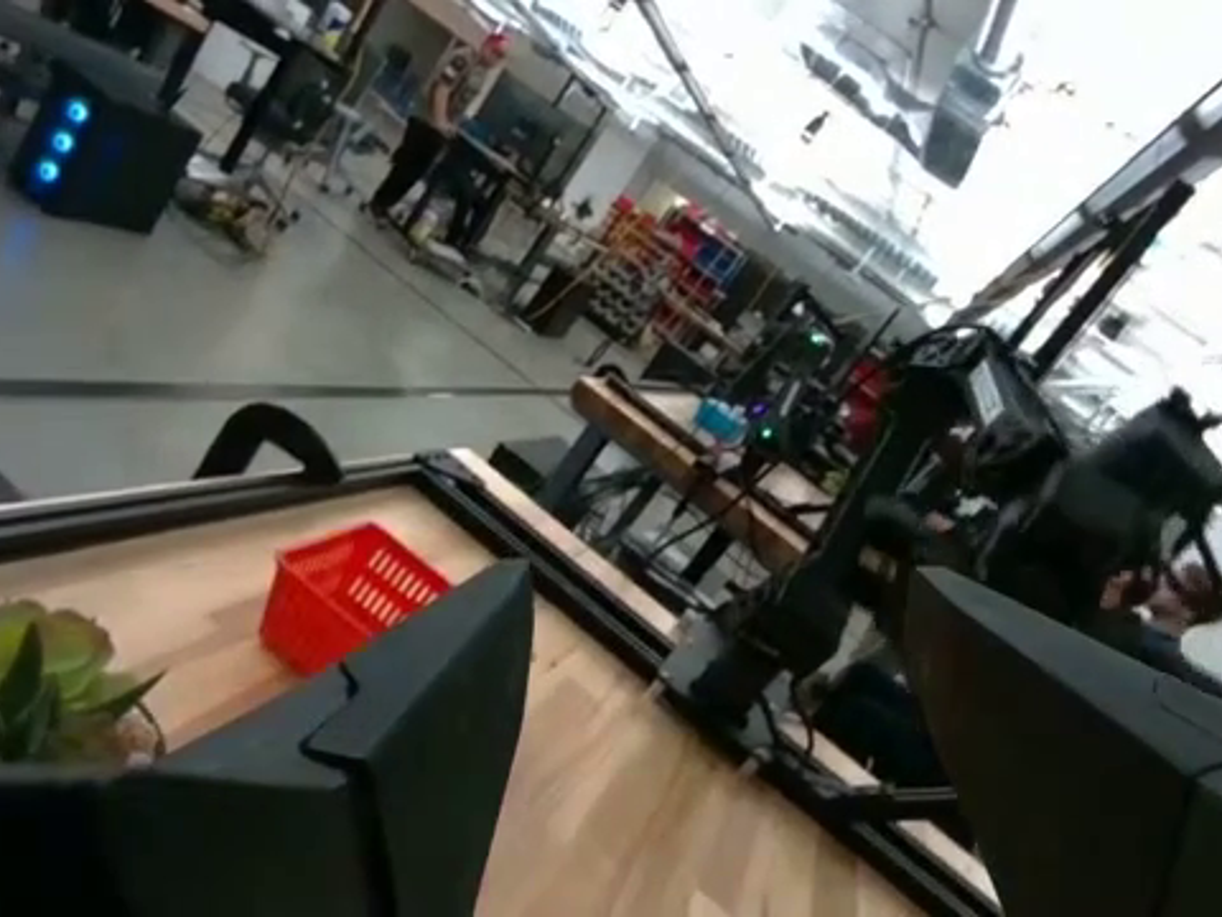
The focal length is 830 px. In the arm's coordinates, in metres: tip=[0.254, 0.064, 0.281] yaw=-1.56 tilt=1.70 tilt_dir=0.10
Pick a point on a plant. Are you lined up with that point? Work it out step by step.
Plant: at (3, 691)
Where the gripper would land if it went straight down: below the picture
Offset right in the picture ≈ -0.129 m
Offset up in the picture ≈ 0.127 m
Picture right, in the arm's axes = (cos(yaw), sin(yaw)) = (cos(-1.56), sin(-1.56)) = (0.011, -1.000)
Picture up, in the arm's axes = (-sin(yaw), cos(yaw)) = (1.000, 0.011)
Move = offset right · picture right + offset up · picture up = -0.129 · (0.011, -1.000) + 0.127 · (1.000, 0.011) = (0.126, 0.130) m
Goal = tip + move = (0.254, 0.064) + (0.126, 0.130) = (0.380, 0.194) m
Length of the move = √(0.126² + 0.130²) = 0.181 m
Lined up (within 0.02 m)? 0.181 ≥ 0.02, so no
